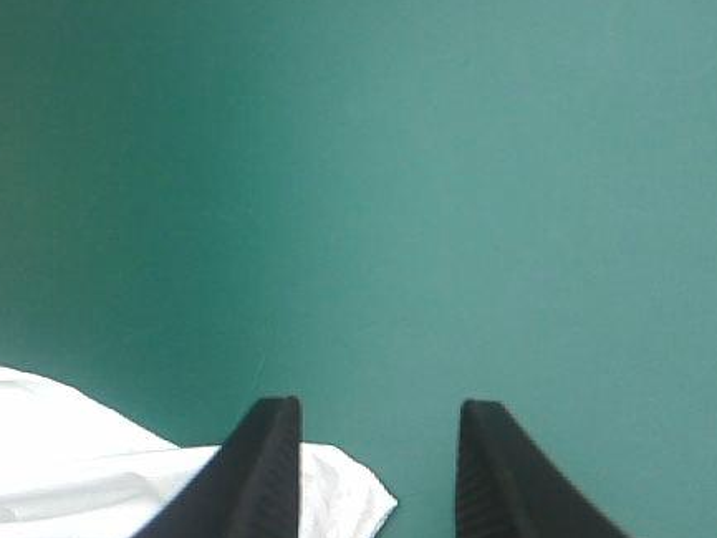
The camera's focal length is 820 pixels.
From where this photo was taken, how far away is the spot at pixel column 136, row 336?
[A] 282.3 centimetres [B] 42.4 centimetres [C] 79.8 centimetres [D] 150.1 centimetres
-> B
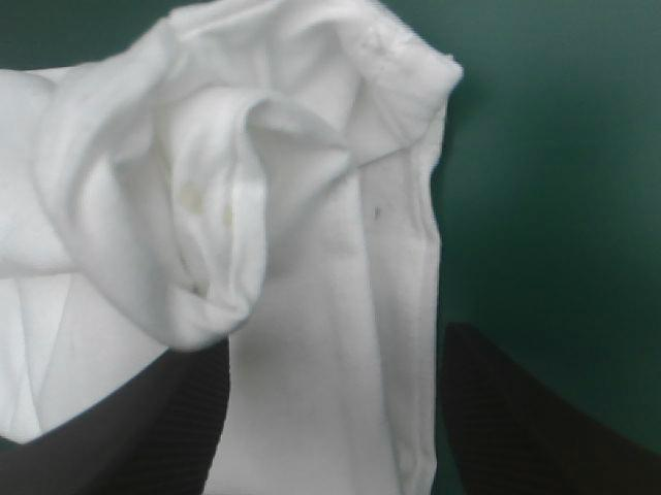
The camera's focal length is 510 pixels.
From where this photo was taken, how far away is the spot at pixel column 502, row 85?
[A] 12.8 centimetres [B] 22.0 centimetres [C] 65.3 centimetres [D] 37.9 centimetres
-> A
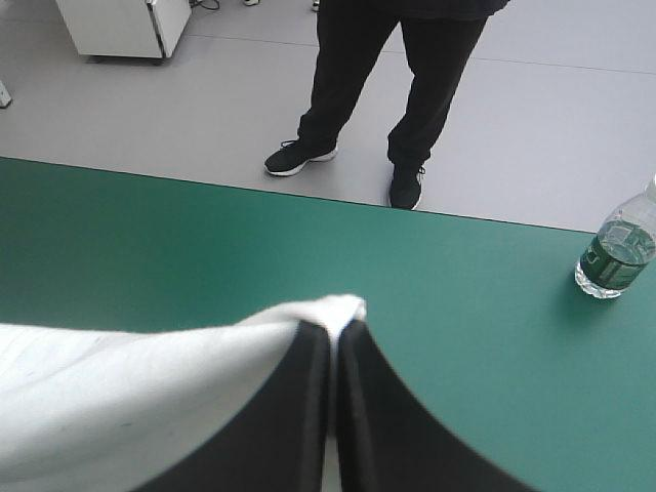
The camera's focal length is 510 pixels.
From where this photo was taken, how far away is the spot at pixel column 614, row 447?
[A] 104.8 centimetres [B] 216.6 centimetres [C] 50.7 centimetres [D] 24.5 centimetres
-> C
